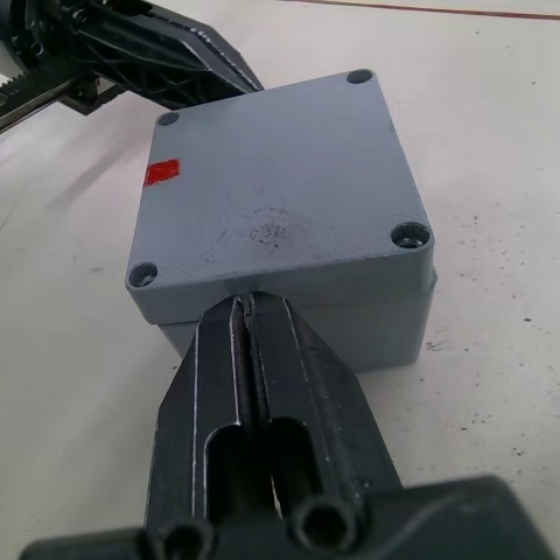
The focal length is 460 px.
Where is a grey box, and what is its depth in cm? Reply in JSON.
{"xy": [280, 191], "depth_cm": 11.0}
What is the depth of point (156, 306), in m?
0.106
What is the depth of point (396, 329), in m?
0.114
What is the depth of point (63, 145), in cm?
24.4
